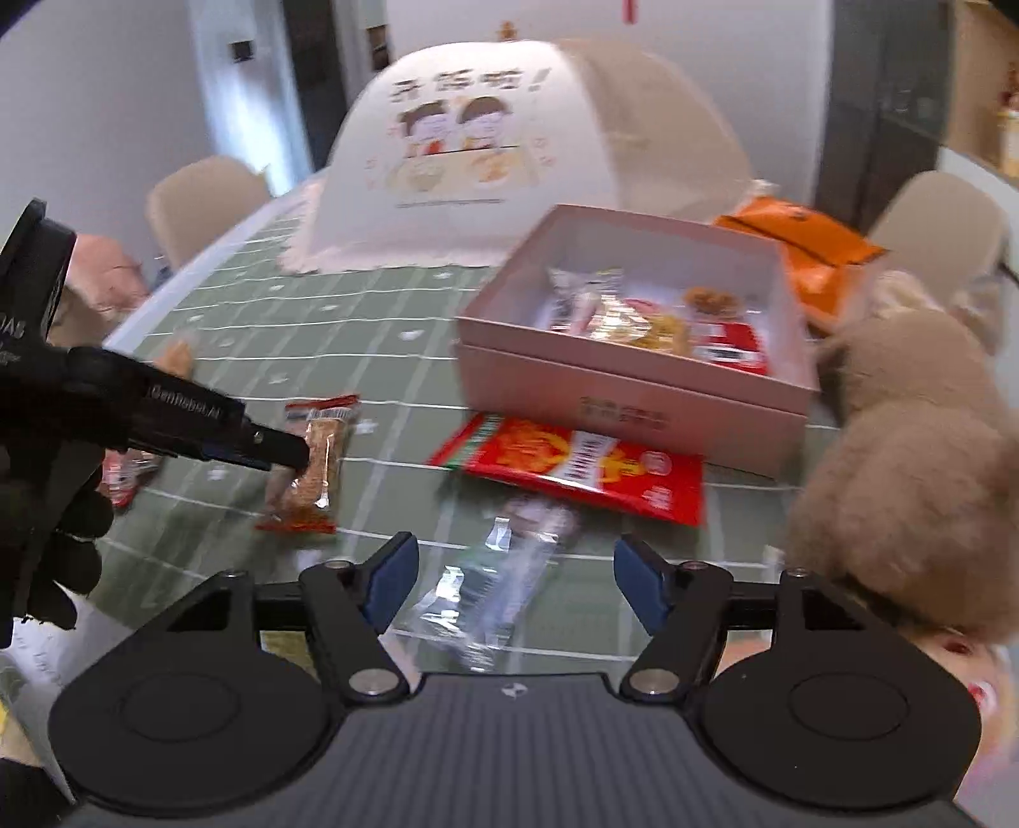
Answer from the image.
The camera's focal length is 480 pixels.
| camera proximity the pink box vs the orange pack located at (x=826, y=254) | The pink box. |
| direct distance the red snack bag located at (x=596, y=470)–the orange pack located at (x=826, y=254) | 27.9 cm. |
| length estimate for the red snack bag located at (x=596, y=470) | 14.1 cm. |
